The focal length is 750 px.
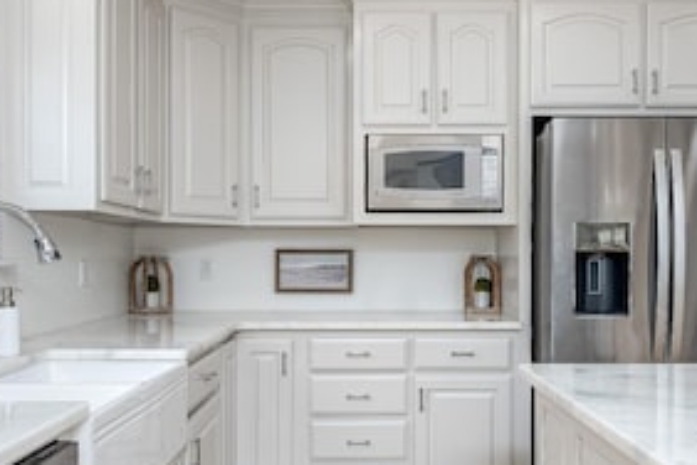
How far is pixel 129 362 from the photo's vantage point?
2283mm

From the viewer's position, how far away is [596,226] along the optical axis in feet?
9.75

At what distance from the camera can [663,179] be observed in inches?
116

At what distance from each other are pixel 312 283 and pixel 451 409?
1.03m

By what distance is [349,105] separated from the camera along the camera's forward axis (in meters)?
3.58

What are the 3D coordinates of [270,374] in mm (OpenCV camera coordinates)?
(-334, 621, 3216)

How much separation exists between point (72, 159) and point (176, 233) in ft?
4.61

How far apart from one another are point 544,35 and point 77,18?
6.21 feet

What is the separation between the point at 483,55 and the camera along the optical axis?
337cm

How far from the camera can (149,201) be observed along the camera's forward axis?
3.07m

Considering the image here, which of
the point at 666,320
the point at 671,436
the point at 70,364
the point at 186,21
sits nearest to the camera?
the point at 671,436

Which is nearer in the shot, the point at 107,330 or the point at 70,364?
the point at 70,364

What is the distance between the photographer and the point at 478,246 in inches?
150

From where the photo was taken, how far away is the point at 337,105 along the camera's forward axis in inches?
142

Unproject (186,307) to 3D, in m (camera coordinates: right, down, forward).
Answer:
(-0.83, 0.39, 3.84)

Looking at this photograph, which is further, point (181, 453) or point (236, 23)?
point (236, 23)

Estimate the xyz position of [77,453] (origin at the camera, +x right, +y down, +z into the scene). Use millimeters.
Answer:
(-519, 427, 1423)

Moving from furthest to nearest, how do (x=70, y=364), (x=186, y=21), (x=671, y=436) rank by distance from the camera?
1. (x=186, y=21)
2. (x=70, y=364)
3. (x=671, y=436)

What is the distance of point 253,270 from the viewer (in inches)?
152

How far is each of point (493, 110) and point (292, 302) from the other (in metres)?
1.38

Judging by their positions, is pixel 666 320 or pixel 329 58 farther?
pixel 329 58

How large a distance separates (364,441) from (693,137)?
1.84 metres

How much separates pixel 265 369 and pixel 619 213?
1.60 meters
